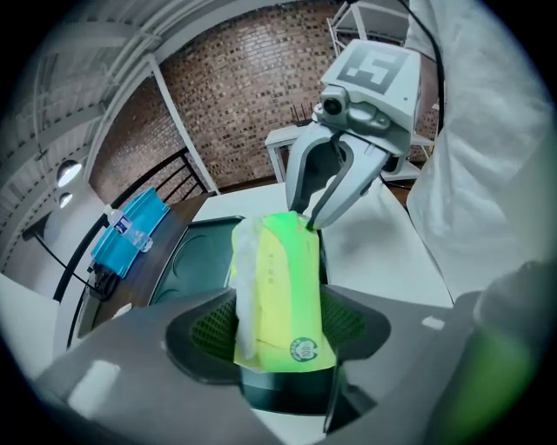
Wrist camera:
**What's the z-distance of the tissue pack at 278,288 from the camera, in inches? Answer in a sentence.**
The z-distance from the camera to the tissue pack at 278,288 is 3.2 in.

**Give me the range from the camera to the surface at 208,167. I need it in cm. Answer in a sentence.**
The z-distance from the camera to the surface at 208,167 is 199.3 cm.

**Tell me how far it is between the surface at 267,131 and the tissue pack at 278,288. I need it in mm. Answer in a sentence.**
Measured in 3D, the distance from the surface at 267,131 to the tissue pack at 278,288 is 1957 mm.

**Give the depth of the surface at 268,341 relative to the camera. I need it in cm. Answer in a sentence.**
The surface at 268,341 has a depth from the camera of 6.5 cm.

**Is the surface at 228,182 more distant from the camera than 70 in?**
Yes

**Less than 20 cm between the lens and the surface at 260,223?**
Yes

